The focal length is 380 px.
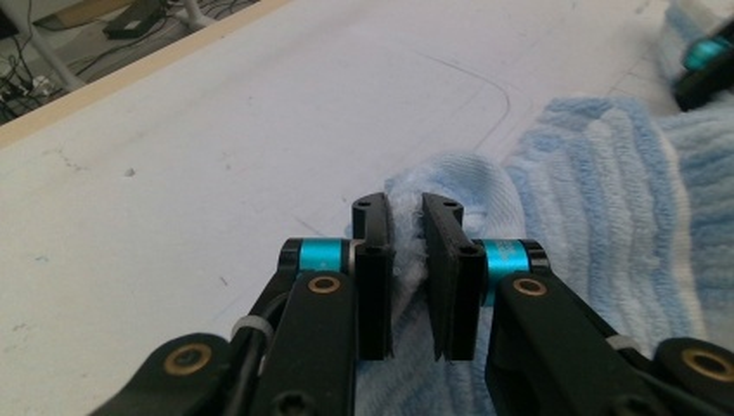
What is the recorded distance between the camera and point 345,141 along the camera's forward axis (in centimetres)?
21.1

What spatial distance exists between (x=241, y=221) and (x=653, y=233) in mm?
167

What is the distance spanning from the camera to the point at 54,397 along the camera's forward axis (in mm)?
138

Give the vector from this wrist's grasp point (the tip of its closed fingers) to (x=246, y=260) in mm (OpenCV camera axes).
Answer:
(-63, 16, 54)

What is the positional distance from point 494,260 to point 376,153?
131mm

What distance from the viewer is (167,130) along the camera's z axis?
23.3 cm

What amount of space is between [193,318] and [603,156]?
7.05 inches

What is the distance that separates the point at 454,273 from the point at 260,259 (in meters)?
0.112

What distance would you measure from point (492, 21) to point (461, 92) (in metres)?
0.093

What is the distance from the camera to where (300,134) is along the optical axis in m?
0.218

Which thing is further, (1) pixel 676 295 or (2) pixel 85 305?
(2) pixel 85 305

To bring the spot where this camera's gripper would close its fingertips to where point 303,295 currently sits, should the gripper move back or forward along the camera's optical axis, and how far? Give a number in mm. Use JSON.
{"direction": "back", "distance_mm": 46}

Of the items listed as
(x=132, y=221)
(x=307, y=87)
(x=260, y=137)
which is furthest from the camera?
(x=307, y=87)

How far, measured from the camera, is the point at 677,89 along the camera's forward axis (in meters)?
0.198

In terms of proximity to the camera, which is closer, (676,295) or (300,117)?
(676,295)

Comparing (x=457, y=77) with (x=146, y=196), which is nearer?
(x=146, y=196)

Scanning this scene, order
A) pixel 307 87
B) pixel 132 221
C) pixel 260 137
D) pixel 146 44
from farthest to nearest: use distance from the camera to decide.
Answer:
pixel 146 44 > pixel 307 87 > pixel 260 137 > pixel 132 221

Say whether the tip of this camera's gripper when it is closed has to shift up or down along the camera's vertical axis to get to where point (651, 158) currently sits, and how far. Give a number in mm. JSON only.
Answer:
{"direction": "up", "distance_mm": 27}

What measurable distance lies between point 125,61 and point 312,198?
187.1 cm

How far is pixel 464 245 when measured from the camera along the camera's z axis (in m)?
0.080

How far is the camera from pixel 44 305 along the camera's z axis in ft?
0.535

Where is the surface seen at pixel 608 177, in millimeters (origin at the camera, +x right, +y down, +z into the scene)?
(94, -12, 146)

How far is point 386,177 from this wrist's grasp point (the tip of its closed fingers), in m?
0.080

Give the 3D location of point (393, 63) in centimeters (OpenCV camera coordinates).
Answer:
(1.8, -9.9, 25.6)

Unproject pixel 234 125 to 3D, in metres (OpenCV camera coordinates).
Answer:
(-0.081, -0.050, 0.229)

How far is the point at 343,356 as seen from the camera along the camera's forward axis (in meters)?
0.054

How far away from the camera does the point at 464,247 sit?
8.0cm
